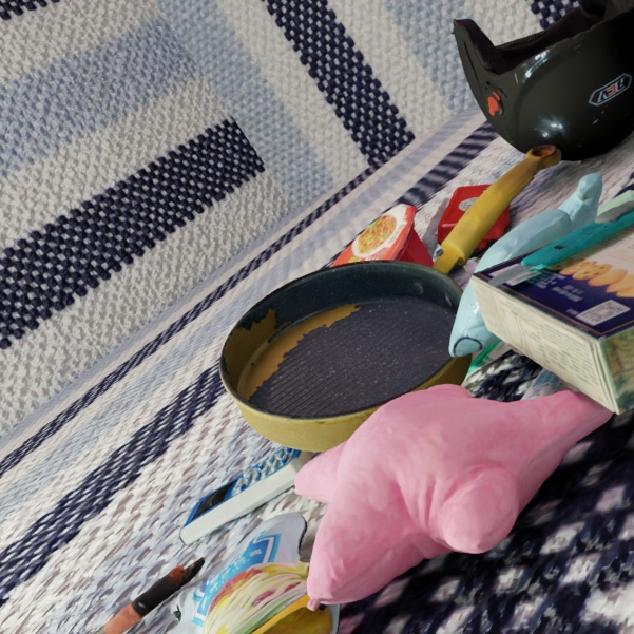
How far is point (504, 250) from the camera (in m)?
0.667
